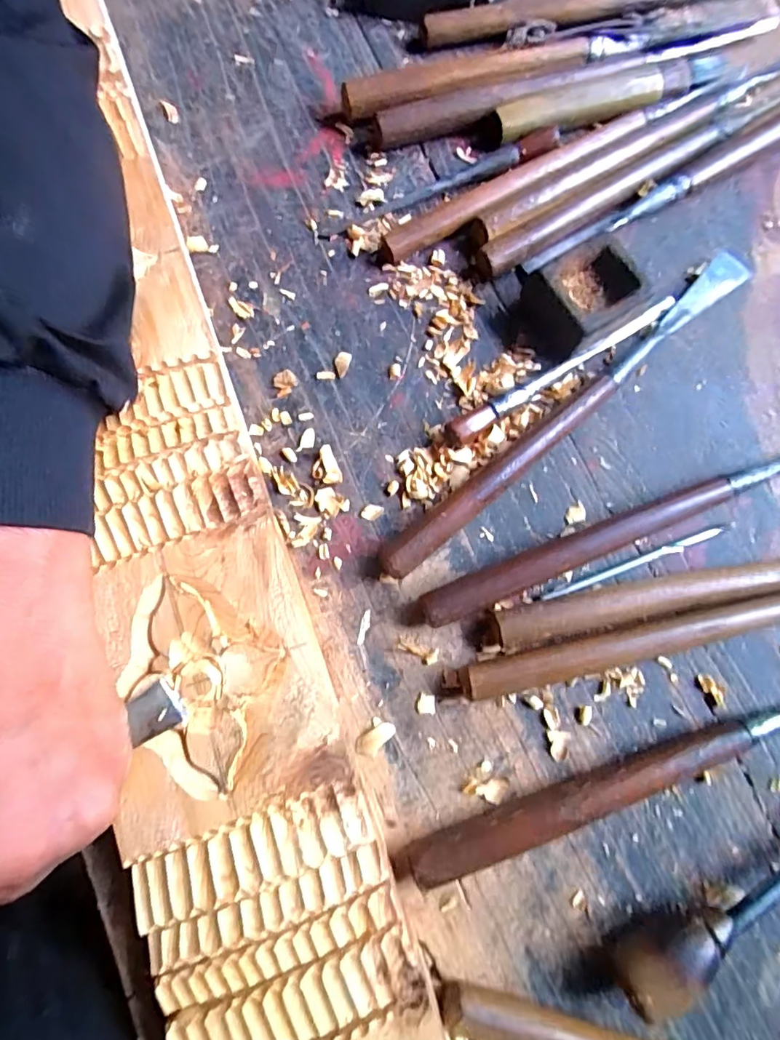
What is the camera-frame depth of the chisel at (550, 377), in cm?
27.1
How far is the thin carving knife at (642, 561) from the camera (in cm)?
25.9
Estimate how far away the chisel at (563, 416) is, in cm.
26.6
